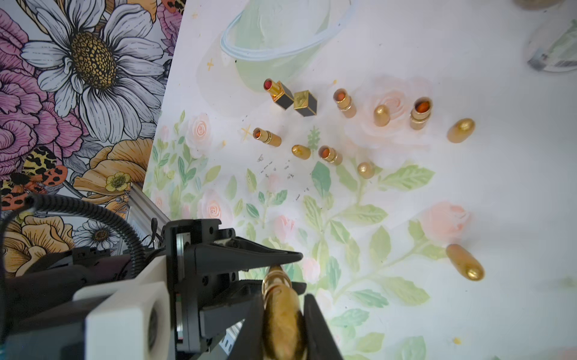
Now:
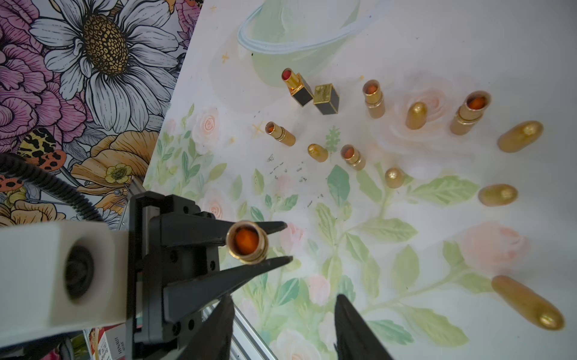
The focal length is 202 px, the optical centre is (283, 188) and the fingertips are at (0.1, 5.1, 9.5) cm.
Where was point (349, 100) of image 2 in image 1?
[325, 103]
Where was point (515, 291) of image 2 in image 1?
[457, 254]
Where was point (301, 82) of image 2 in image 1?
[282, 89]
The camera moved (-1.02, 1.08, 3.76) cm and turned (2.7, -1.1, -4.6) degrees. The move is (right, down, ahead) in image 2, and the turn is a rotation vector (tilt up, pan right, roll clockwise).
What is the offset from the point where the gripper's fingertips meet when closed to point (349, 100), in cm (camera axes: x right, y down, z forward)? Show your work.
Same point in image 1: (325, 103)
Lens distortion: small
Without the rotation = (325, 103) rotated by (-2.7, 1.1, 4.6) degrees = (334, 117)
Parallax in y = 117 - 100 = 17 px
Pixels from centre = 117 - 188 = -71 px
Depth = (focal length * move down - pixels from centre * move ahead) / parallax = (202 * 1.08 - (-71) * 3.76) / 17 = (218.16 - (-266.96)) / 17 = 485.12 / 17 = 28.5 cm
Right of the camera ~ 9.4 cm
Down from the camera ~ -11.5 cm
From the fingertips = (right, down, depth) - fingertips = (9.4, -11.5, 28.5) - (0.1, 5.1, 9.5) = (9.3, -16.6, 19.0) cm
Is that point where the fingertips would close? no
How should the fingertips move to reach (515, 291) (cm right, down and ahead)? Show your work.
Same point in image 1: (457, 254)
Lens distortion: small
Without the rotation = (457, 254) rotated by (-2.7, 1.1, 4.6) degrees = (461, 280)
Parallax in x = 461 - 515 = -54 px
Pixels from centre = 461 - 283 = 178 px
Depth = (focal length * move right - pixels from centre * move ahead) / parallax = (202 * (-1.02) - 178 * 3.76) / (-54) = (-206.04 - 669.28) / (-54) = -875.32 / (-54) = 16.2 cm
Right of the camera ~ 18.8 cm
Down from the camera ~ 7.7 cm
From the fingertips = (right, down, depth) - fingertips = (18.8, 7.7, 16.2) - (0.1, 5.1, 9.5) = (18.7, 2.6, 6.7) cm
Is that point where the fingertips would close? no
